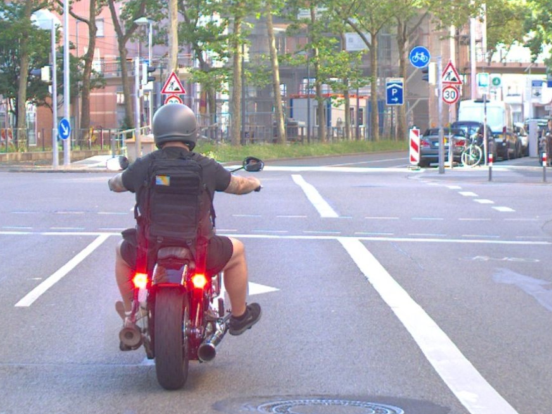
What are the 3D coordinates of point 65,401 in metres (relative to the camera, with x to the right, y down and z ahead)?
(-1.14, 1.05, 11.77)

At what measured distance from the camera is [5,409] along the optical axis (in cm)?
1154

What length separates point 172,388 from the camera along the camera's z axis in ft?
38.6

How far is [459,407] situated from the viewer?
1167 cm

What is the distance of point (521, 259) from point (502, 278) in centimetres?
282

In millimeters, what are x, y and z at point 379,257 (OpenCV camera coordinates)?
(1122, 542, 23565)

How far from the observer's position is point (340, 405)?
11.9m

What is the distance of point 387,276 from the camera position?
20.8m

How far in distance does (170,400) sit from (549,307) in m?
6.64

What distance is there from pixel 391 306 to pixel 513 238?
33.2 feet

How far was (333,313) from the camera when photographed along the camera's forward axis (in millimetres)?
17010

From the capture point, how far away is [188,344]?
11.6 metres

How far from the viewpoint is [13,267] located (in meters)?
21.8

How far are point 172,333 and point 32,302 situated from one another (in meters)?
6.13

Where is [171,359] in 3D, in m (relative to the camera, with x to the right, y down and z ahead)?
(-0.56, 0.81, 11.64)

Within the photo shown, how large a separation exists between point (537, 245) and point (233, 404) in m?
15.0

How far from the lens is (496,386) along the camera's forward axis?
1255 centimetres
